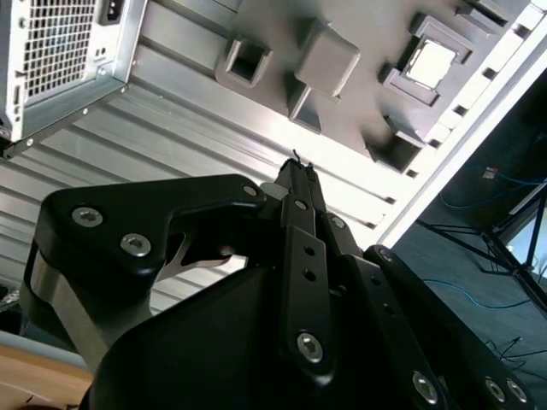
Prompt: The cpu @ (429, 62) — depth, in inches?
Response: 11.7 inches

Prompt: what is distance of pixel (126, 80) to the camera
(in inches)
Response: 12.9 inches

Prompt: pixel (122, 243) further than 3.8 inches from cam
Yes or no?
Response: no

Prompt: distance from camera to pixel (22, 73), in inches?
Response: 7.0 inches

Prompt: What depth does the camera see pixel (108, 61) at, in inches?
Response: 12.0 inches

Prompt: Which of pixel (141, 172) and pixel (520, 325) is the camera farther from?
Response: pixel (520, 325)

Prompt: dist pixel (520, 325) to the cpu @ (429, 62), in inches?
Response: 79.2 inches

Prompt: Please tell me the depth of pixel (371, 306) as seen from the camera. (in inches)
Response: 3.2 inches

